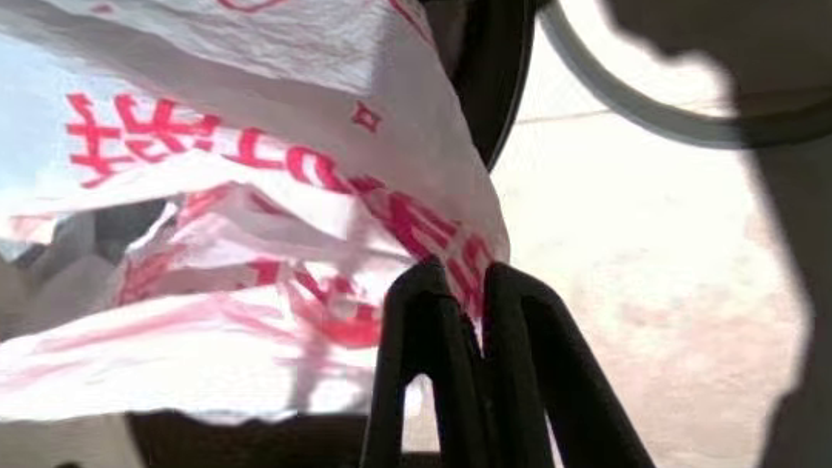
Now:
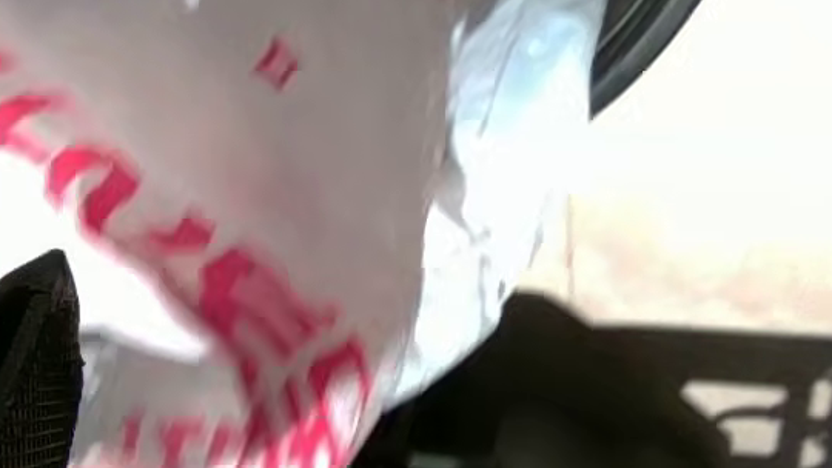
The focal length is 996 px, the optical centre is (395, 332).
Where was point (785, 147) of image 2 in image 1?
[662, 299]
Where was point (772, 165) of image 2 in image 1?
[655, 317]
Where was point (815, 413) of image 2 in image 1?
out of view
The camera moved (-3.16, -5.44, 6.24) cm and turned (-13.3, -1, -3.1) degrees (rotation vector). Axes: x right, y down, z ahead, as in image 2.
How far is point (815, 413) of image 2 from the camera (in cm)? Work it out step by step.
In image 1: out of view, so can't triangulate
Estimated depth ≈ 69.5 cm
